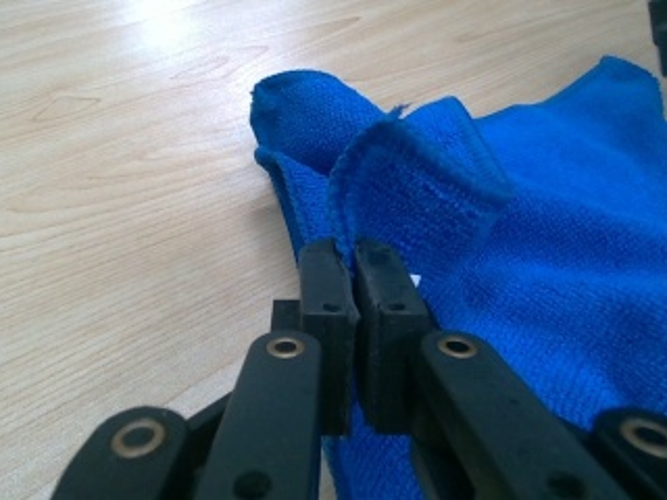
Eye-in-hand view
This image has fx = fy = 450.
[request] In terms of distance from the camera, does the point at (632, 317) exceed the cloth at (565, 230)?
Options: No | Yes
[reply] No
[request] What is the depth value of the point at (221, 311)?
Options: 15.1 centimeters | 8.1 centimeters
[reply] 15.1 centimeters
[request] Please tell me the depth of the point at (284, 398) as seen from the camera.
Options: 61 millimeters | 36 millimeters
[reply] 61 millimeters
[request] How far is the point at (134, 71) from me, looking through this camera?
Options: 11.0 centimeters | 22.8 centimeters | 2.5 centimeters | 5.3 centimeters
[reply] 22.8 centimeters
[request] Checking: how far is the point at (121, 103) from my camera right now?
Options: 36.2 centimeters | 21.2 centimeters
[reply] 21.2 centimeters
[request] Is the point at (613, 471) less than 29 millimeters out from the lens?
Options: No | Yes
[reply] No
